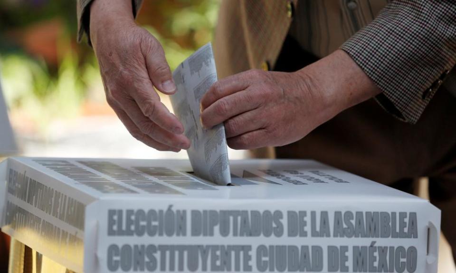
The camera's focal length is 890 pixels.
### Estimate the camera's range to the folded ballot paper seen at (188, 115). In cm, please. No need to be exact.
100

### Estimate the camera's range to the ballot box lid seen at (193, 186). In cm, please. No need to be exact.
90

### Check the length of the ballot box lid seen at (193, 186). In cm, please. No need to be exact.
43

